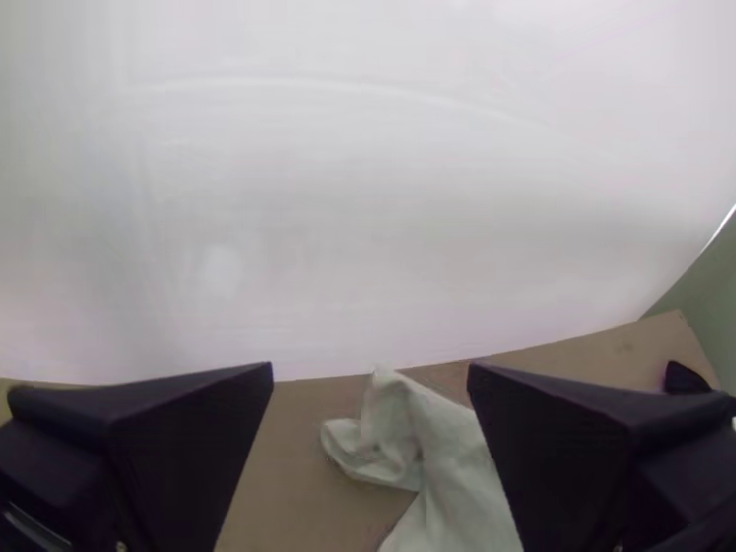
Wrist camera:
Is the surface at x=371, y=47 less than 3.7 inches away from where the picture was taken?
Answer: No.
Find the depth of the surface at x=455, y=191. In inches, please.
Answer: Its depth is about 13.6 inches.
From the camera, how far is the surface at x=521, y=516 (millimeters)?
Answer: Roughly 68 millimeters from the viewpoint.
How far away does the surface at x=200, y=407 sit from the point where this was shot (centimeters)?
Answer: About 6.6 centimeters from the camera.
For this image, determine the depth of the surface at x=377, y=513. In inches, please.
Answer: It's roughly 9.7 inches from the lens.
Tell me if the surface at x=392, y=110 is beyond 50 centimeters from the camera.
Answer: No.
